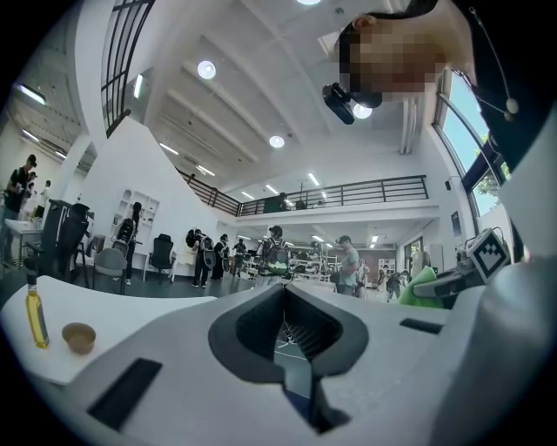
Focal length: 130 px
> Would you say the point at (351, 277) or the point at (365, 196) is farther from the camera?
Options: the point at (351, 277) | the point at (365, 196)
the point at (365, 196)
> what is distance of the point at (345, 229) to the camera
Options: 5.98 metres | 3.97 metres
3.97 metres
> Report the depth value at the point at (219, 128).
Options: 2.63 metres | 3.99 metres | 1.74 metres
3.99 metres
> Out of the point at (244, 215) and the point at (238, 151), which is closer in?
Options: the point at (244, 215) | the point at (238, 151)
the point at (238, 151)
> What is the distance between the camera and the point at (259, 112)?
Options: 1.78 metres | 3.63 metres
3.63 metres
> I need the actual distance from the point at (219, 128) to the point at (351, 277), not the on-screen one.
Options: 10.53 metres | 3.25 metres | 5.85 metres | 1.81 metres
5.85 metres
